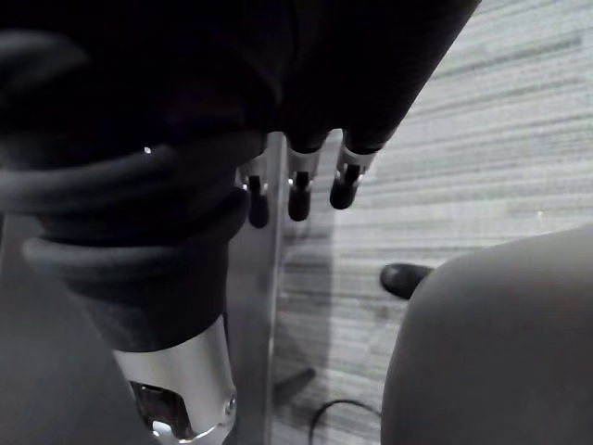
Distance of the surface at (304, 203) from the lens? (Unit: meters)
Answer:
approx. 0.176 m
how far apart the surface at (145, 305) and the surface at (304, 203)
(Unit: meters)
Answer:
approx. 0.125 m
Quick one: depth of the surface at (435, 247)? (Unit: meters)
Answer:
approx. 0.525 m
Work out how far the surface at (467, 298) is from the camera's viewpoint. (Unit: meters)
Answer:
approx. 0.164 m
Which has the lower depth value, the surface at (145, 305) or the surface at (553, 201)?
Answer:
the surface at (145, 305)
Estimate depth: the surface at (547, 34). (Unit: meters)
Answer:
approx. 0.477 m
